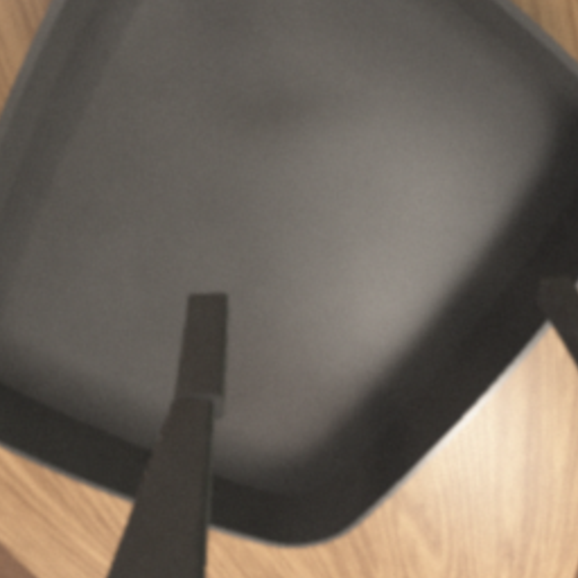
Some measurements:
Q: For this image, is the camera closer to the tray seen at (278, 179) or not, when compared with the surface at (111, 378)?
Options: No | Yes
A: Yes
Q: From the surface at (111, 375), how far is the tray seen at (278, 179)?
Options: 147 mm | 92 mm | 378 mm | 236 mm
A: 147 mm
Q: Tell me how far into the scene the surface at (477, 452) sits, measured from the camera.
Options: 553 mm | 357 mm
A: 357 mm
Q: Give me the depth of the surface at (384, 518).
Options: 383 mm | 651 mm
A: 383 mm
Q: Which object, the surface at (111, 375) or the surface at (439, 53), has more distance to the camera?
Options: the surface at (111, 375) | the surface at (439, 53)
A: the surface at (111, 375)
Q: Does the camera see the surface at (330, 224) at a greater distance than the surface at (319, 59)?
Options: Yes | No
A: Yes
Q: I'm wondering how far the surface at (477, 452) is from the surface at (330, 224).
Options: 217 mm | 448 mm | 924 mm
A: 217 mm
